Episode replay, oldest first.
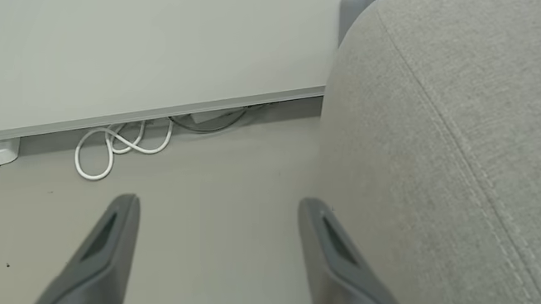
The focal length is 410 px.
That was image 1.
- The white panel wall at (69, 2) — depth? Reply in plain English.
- The distance from the camera to the white panel wall at (69, 2) comes out to 23.8 in.
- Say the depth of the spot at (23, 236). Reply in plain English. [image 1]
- The spot at (23, 236) sits 24.5 in from the camera.
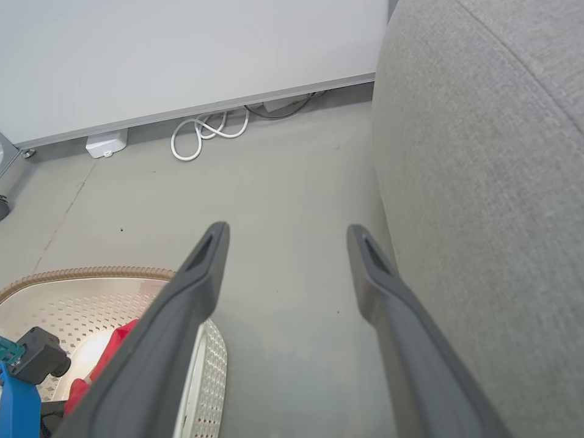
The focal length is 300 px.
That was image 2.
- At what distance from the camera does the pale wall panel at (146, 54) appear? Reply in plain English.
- The z-distance from the camera to the pale wall panel at (146, 54) is 22.8 in.
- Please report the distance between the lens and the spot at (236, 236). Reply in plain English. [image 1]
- The spot at (236, 236) appears at a camera distance of 23.9 in.
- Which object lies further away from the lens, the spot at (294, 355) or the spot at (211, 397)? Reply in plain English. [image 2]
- From the camera's viewpoint, the farther of the spot at (294, 355) and the spot at (211, 397) is the spot at (294, 355).
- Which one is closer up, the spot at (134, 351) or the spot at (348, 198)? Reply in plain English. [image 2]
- Comparing the spot at (134, 351) and the spot at (348, 198), the smaller distance from the camera belongs to the spot at (134, 351).
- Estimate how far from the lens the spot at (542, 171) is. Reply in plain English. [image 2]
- Seen from the camera, the spot at (542, 171) lies at a depth of 4.8 in.
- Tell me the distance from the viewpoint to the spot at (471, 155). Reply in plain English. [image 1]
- Seen from the camera, the spot at (471, 155) lies at a depth of 8.6 in.
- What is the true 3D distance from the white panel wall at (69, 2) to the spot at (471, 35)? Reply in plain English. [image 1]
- Measured point to point, the white panel wall at (69, 2) and the spot at (471, 35) are 22.3 in apart.
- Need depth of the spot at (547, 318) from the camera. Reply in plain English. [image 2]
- The picture puts the spot at (547, 318) at a depth of 4.3 in.
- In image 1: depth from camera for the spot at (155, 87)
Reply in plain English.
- The camera depth at the spot at (155, 87) is 28.3 in.
